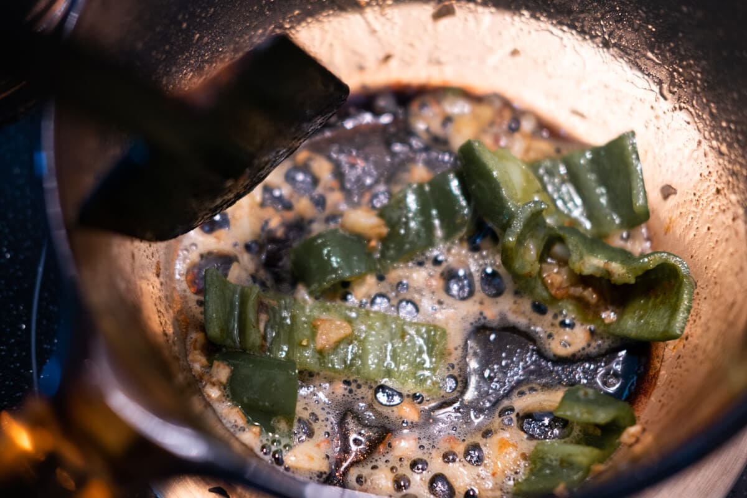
Give an estimate of the distance between the black spatula near (x=214, y=142) and the point at (x=2, y=181). 6.3 centimetres or so.
Give an estimate of the distance between the green pepper slice near (x=348, y=354) and the jalapeno strip near (x=585, y=259). 6.1 centimetres or so.
Give an estimate of the distance between the point at (x=662, y=117) and the point at (x=399, y=361). 9.5 centimetres or so.
